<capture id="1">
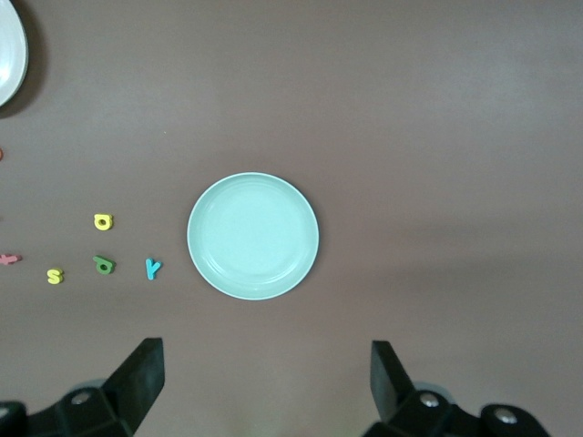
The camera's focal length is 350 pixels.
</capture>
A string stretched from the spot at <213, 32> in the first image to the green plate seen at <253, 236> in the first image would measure 30.3 cm.
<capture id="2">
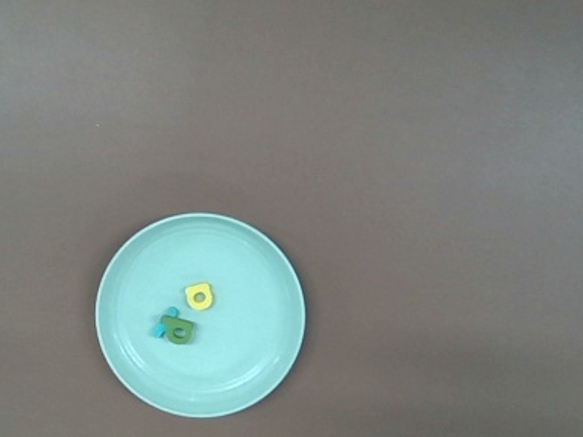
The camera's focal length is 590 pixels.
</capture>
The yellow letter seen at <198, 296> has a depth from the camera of 56.2 cm.
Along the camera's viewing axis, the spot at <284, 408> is 58.2 cm out.
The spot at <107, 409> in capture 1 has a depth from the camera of 10.5 cm.
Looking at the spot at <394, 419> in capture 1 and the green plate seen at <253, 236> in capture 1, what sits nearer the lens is the spot at <394, 419> in capture 1.
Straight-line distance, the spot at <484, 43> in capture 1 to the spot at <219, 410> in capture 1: 72.8 cm.
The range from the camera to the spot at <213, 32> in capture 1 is 50.2 cm.
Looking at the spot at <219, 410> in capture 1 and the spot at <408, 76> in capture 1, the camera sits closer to the spot at <408, 76> in capture 1.
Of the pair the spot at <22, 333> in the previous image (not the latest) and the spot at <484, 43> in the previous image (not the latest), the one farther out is the spot at <22, 333> in the previous image (not the latest).
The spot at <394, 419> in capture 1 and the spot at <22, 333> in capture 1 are 70.9 cm apart.
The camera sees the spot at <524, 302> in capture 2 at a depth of 59.3 cm.
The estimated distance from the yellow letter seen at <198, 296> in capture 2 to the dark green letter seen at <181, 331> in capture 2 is 3.8 cm.
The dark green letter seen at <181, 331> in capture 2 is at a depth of 56.0 cm.
